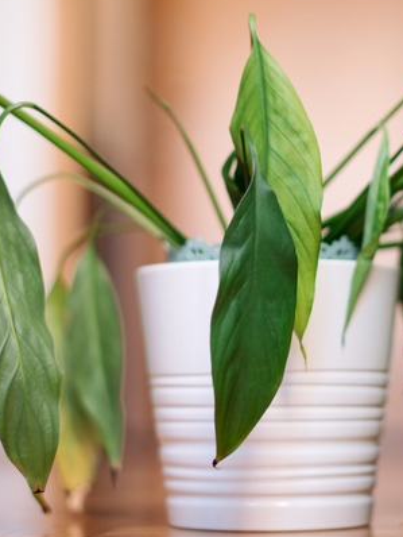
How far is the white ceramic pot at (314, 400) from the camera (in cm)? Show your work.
Endpoints: (217, 261), (217, 531)
Actual size ≈ 18.8 cm
Size in the image = 531 - 261 = 270 px
Focal length ≈ 880 px
Distance from the camera = focal length × actual size / size in the image = 880 × 18.8 / 270 = 61.3 cm
